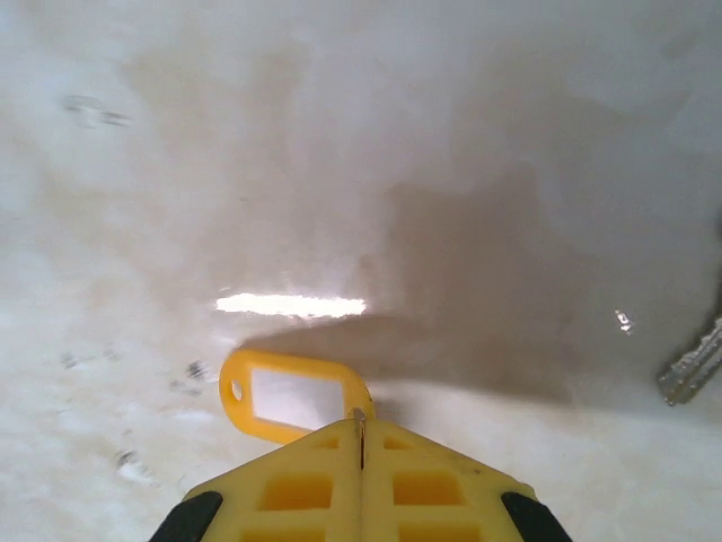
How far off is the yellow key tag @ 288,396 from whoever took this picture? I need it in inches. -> approximately 5 inches
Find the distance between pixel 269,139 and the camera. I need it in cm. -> approximately 10 centimetres
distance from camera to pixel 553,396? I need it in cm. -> approximately 10 centimetres
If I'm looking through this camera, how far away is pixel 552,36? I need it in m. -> approximately 0.08 metres
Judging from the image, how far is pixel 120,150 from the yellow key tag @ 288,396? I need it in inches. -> approximately 3 inches
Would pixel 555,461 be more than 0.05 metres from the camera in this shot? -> yes
